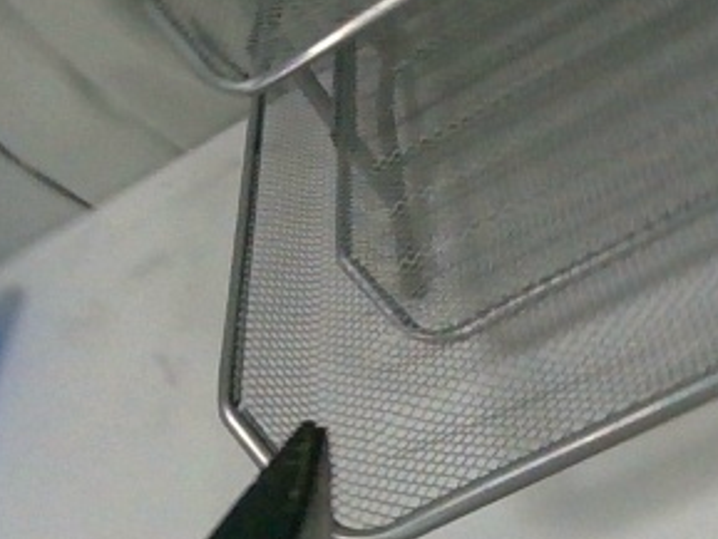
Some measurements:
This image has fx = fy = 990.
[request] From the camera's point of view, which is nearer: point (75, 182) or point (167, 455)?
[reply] Point (167, 455)
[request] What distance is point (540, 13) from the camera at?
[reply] 539 mm
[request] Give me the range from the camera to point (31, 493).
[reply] 599 mm
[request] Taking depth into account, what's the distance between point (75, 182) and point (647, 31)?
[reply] 444 mm
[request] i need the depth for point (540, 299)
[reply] 407 mm
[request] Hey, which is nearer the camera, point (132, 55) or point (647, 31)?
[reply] Point (647, 31)
